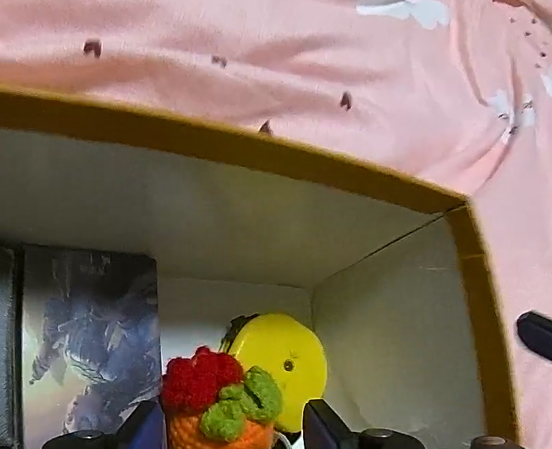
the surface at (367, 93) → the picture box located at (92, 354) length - 29.9 centimetres.
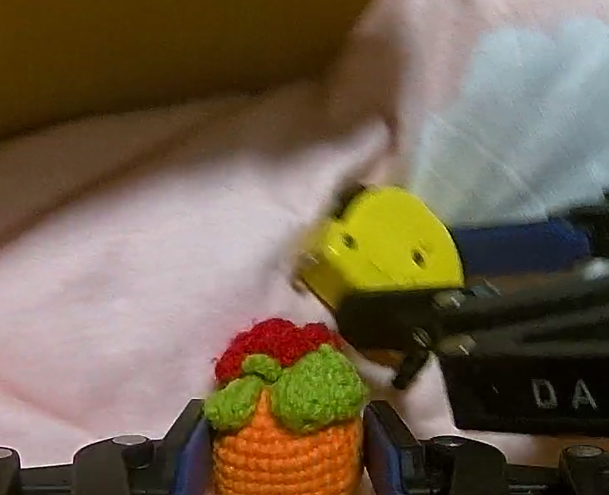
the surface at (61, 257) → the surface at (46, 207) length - 1.6 centimetres.
